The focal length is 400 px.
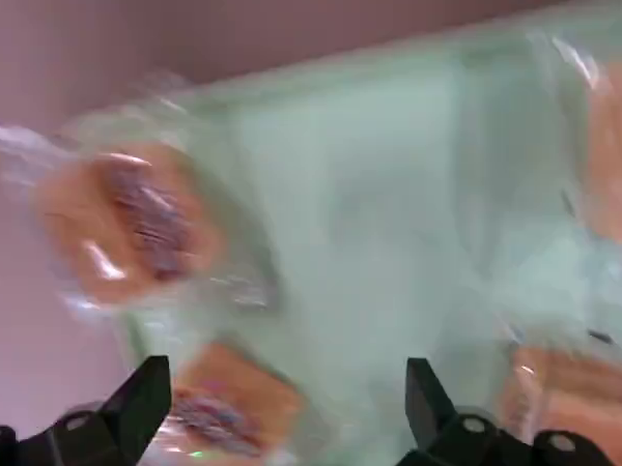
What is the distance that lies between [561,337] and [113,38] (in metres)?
0.304

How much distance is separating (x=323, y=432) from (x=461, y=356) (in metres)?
0.110

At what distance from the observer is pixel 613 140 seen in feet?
0.594

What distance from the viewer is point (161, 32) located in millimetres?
224

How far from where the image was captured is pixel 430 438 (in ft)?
0.351

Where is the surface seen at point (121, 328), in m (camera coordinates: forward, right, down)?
(0.293, -0.139, 0.070)

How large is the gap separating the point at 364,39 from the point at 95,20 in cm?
15.7

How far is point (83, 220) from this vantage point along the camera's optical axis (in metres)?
0.224

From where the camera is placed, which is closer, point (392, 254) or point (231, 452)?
point (392, 254)

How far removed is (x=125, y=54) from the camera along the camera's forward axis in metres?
0.233

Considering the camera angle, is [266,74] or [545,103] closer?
[545,103]

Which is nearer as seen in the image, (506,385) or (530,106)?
(530,106)

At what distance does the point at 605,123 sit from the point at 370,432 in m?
0.223

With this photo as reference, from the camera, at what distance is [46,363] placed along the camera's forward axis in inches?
12.74

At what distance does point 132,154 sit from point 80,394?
0.725 ft

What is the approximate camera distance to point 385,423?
26.1cm

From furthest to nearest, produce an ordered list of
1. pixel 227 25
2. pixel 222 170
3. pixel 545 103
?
pixel 222 170 → pixel 227 25 → pixel 545 103

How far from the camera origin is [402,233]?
0.731 feet

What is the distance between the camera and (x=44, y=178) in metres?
0.272

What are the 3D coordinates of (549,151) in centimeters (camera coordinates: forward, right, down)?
(19.4, 11.6, -4.0)

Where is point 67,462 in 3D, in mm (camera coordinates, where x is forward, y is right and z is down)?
(78, -48, 45)

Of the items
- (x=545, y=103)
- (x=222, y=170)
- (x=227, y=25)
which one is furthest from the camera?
(x=222, y=170)
